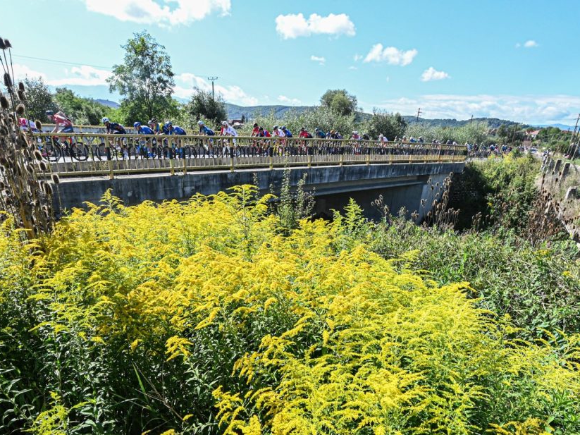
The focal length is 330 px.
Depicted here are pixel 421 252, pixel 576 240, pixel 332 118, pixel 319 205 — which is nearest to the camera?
pixel 421 252

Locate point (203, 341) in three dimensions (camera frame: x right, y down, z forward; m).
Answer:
(-0.62, 0.87, 2.27)

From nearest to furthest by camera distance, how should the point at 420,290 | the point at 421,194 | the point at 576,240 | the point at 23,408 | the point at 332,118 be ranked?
1. the point at 23,408
2. the point at 420,290
3. the point at 576,240
4. the point at 421,194
5. the point at 332,118

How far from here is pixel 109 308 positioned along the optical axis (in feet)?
7.32

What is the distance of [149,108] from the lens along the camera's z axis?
32.8 meters

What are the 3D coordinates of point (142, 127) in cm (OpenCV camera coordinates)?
(-619, -377, 1330)

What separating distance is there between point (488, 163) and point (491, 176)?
3.28 m

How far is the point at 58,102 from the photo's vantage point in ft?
151

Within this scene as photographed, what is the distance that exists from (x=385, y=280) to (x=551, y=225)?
6.33 metres

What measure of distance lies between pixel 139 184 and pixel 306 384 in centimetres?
762

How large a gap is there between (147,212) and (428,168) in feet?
58.9

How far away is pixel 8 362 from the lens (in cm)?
226

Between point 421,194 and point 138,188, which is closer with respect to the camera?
point 138,188

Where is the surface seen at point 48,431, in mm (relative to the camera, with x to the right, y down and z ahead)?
(-1178, 1040, 1528)

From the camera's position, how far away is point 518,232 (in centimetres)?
973

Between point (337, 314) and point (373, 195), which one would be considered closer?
point (337, 314)

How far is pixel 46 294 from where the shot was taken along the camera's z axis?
230 centimetres

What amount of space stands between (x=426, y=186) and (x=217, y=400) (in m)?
19.8

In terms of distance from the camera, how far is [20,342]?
7.18 feet

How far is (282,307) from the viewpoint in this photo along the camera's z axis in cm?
256

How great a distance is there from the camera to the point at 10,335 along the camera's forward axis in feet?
6.77

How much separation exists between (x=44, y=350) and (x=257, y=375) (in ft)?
5.56

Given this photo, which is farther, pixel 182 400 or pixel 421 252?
pixel 421 252
